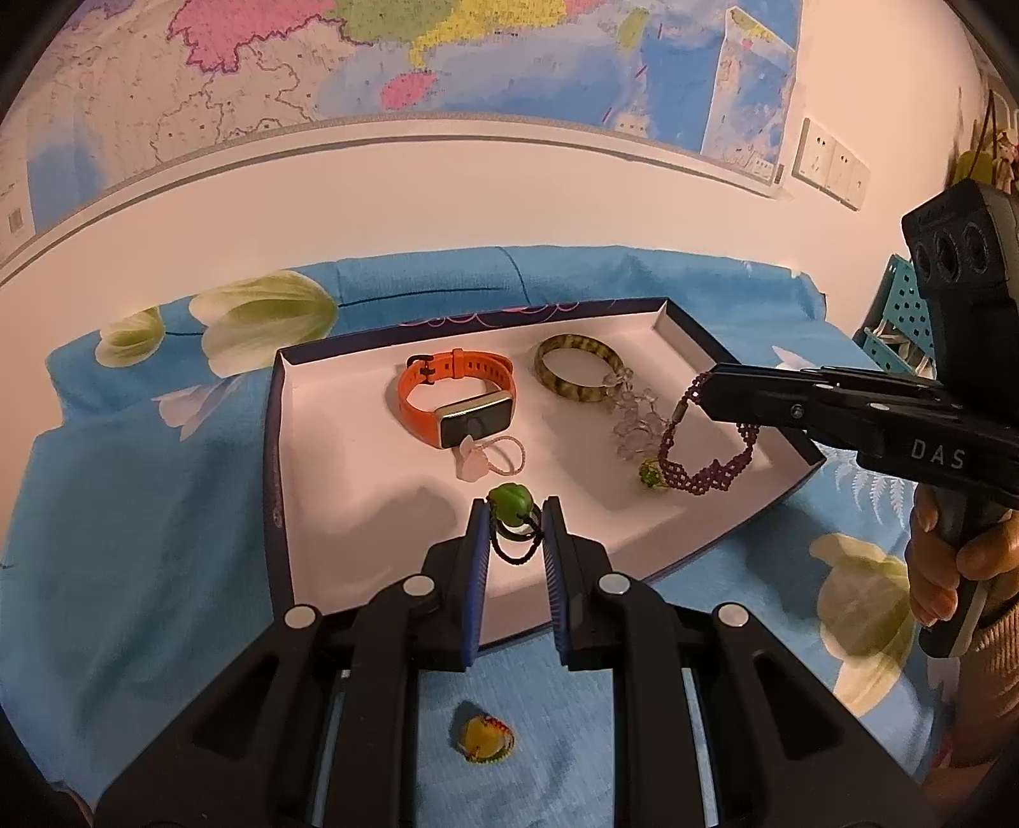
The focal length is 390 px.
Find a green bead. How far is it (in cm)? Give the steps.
Location: (511, 501)
Opposite edges: (503, 483), (521, 525)
Apparent size = √((521 - 503)² + (525 - 483)²) = 46 px
True size ≈ 1.5 cm
Depth = focal length × true size / apparent size = 390 × 1.5 / 46 = 12.7 cm
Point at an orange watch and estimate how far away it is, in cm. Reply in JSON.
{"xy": [483, 415], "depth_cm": 19.7}
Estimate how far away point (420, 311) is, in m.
0.290
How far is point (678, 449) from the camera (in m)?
0.221
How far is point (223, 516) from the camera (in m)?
0.152
